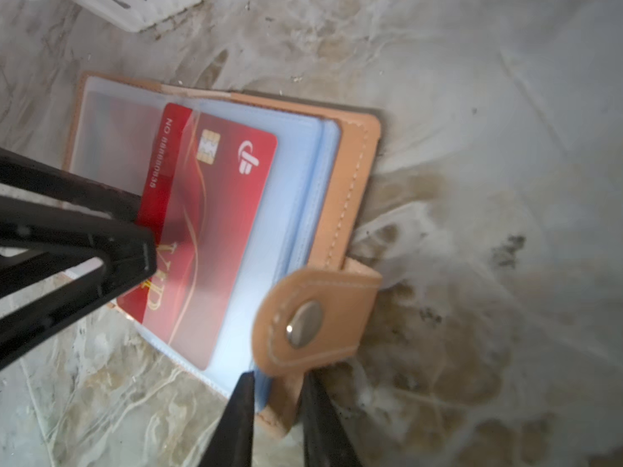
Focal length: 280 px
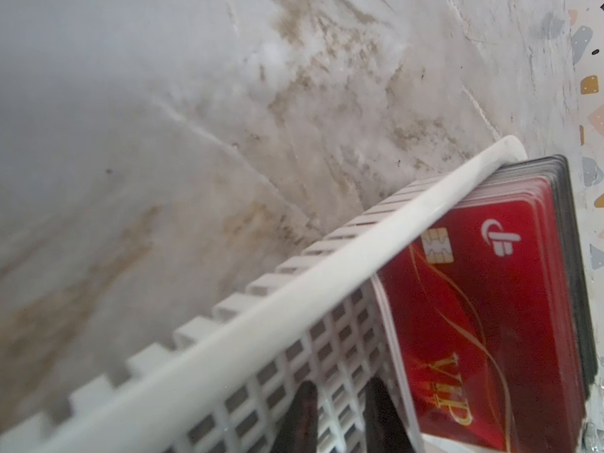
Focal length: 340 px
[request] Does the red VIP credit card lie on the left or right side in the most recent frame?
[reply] right
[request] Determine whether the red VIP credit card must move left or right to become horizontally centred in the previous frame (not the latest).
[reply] right
